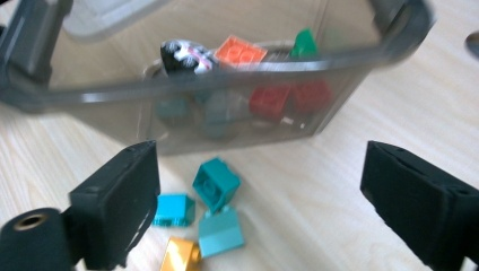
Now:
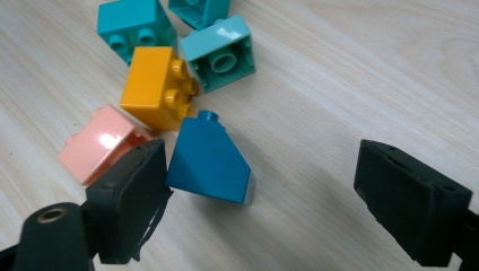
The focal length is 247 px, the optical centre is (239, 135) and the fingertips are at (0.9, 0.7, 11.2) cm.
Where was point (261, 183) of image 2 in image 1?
out of view
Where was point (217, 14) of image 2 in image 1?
[225, 203]
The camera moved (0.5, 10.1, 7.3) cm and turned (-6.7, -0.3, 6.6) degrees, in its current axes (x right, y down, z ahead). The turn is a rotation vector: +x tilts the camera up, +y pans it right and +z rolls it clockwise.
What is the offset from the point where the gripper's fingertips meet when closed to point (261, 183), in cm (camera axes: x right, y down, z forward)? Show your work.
Same point in image 1: out of view, so can't triangulate
Depth: about 11.9 cm
Right of the camera = (x - centre x) * depth / focal length = (261 - 239) * 11.9 / 247 = 1.1 cm
Down from the camera = (y - centre y) * depth / focal length = (183 - 135) * 11.9 / 247 = 2.3 cm
Offset = (right, down, depth) - fingertips = (1.1, 2.3, 11.9) - (0.9, 0.7, 11.2) = (0.2, 1.6, 0.7) cm
Between the fingers? maybe
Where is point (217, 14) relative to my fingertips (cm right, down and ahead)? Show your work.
Same point in image 1: (225, 203)
Lens distortion: small
Corrected for the turn = (225, 203) rotated by (6.7, 0.3, -6.6) degrees = (233, 174)
Parallax in y = 174 - 14 = 160 px
Pixels from centre = 174 - 135 = 39 px
Depth = (focal length * move down - pixels from centre * move ahead) / parallax = (247 * 10.1 - 39 * 7.3) / 160 = (2494.7 - 284.7) / 160 = 2210 / 160 = 13.8 cm
Right of the camera = (x - centre x) * depth / focal length = (217 - 239) * 13.8 / 247 = -1.2 cm
Down from the camera = (y - centre y) * depth / focal length = (14 - 135) * 13.8 / 247 = -6.8 cm
Offset = (right, down, depth) - fingertips = (-1.2, -6.8, 13.8) - (0.9, 0.7, 11.2) = (-2.1, -7.5, 2.6) cm
Between the fingers? no
